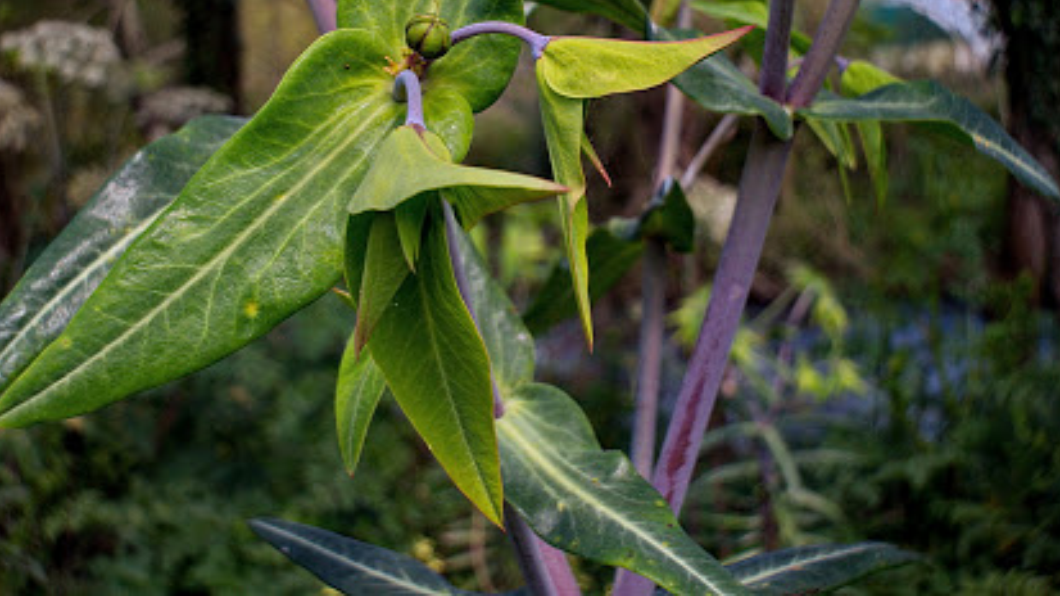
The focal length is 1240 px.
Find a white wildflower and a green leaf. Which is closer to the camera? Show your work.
White wildflower: pixel (65, 52), depth ≈ 98.0 cm
Green leaf: pixel (224, 242), depth ≈ 19.4 cm
Compare the depths: 19.4 < 98.0
Answer: green leaf
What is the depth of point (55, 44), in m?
0.971
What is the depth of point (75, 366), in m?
0.188
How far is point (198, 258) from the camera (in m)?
0.192
